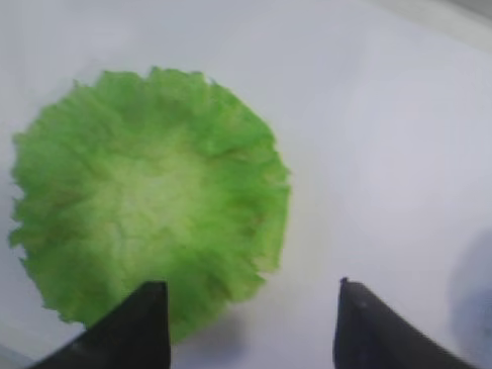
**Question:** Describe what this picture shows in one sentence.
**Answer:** A round, frilly-edged green piece that looks like lettuce lies on a pale surface, with two dark gripper fingers at the bottom edge.

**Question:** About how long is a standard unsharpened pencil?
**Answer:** About 19 cm (7.5 inches)

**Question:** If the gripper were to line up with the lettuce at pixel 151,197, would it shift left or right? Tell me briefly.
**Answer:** From what I can see, left.

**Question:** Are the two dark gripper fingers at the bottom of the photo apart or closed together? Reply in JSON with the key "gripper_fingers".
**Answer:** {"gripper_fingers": "apart"}

